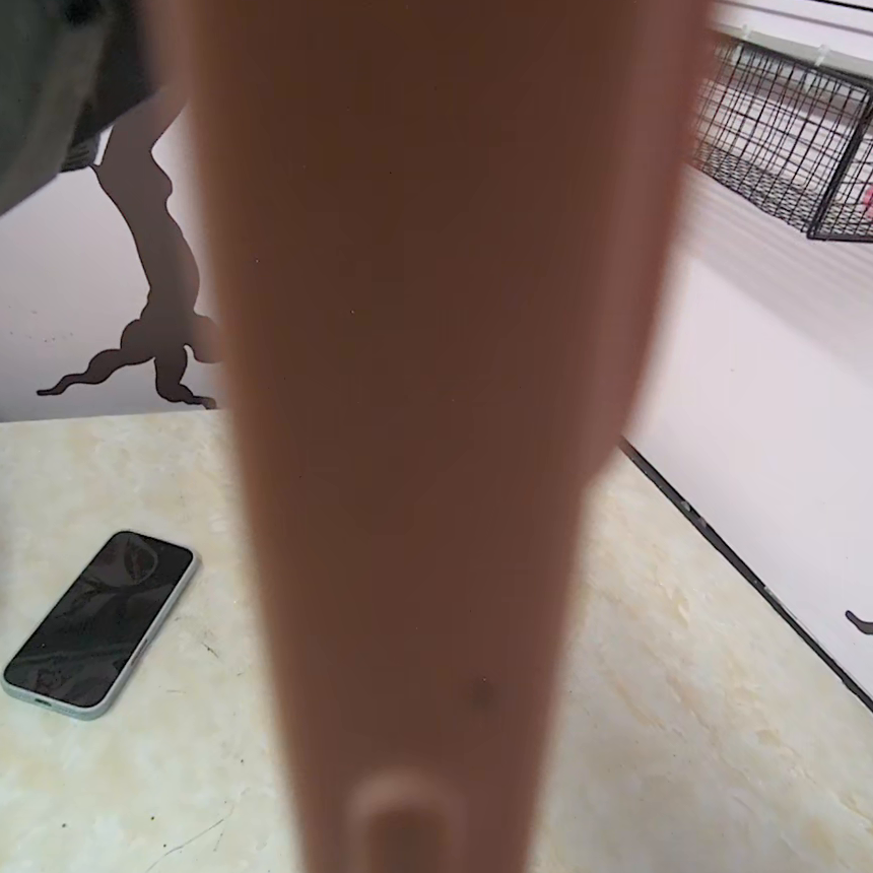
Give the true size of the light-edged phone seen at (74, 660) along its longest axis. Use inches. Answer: 5.6 in.
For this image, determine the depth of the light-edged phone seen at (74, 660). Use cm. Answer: 46.3 cm.
